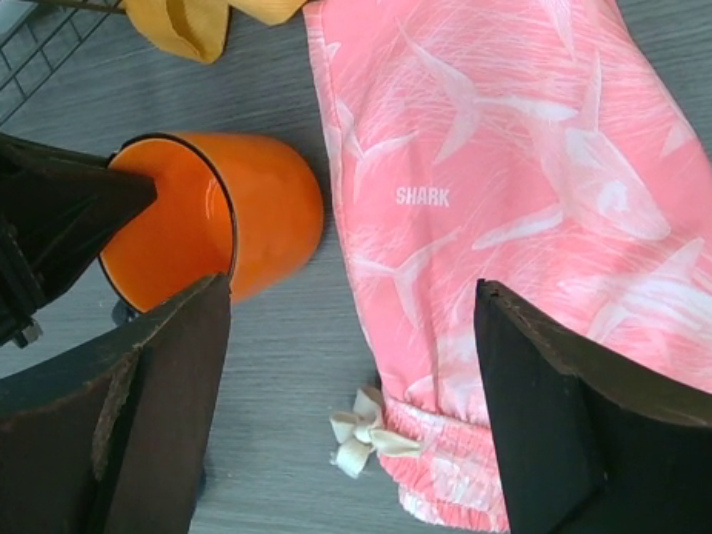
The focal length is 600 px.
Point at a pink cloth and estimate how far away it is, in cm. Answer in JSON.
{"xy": [508, 145], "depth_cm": 25.9}
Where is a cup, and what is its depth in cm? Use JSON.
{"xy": [236, 211], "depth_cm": 25.7}
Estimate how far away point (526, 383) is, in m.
0.101
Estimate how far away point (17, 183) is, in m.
0.230
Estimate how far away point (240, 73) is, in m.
0.344
